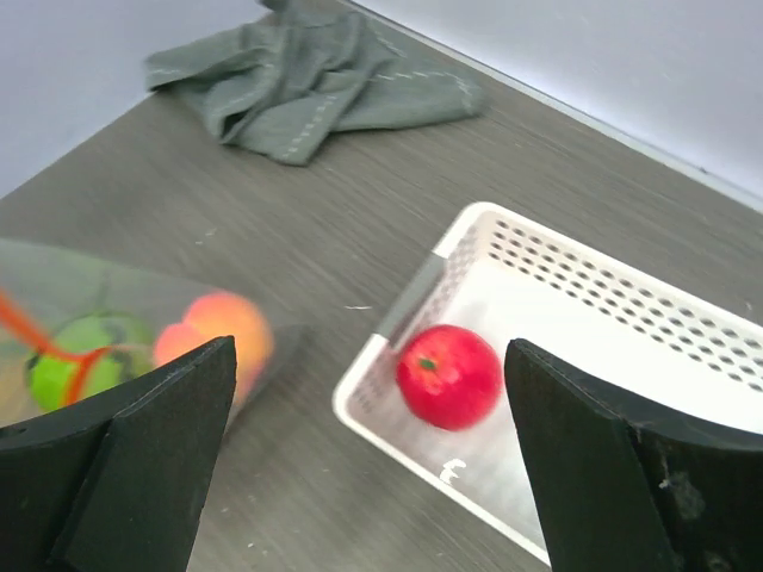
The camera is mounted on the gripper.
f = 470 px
how far till the fingertips are even with the green fruit at [97, 330]
Give it in cm. -> roughly 9.4 cm
The red fruit at [448, 368] — how far ahead of the fingertips along the approach axis (cm)? -> roughly 9.0 cm
Measure the sideways offset of the green fruit at [97, 330] from the jaws. Give it in cm. -> 18.1 cm to the left
